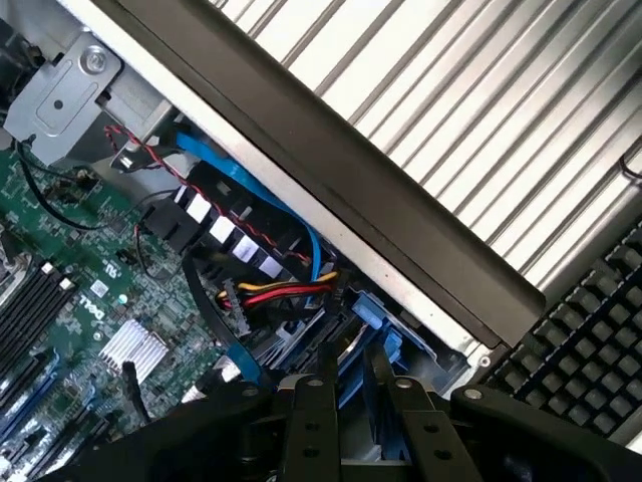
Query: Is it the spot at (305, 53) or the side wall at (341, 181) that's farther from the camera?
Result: the spot at (305, 53)
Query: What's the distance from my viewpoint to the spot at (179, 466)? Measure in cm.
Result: 8.2 cm
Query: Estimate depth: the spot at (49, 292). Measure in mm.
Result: 345 mm
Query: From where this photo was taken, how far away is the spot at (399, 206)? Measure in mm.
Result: 182 mm
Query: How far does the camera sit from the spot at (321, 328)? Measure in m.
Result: 0.211 m
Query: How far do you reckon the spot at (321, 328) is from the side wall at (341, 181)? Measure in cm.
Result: 8.0 cm
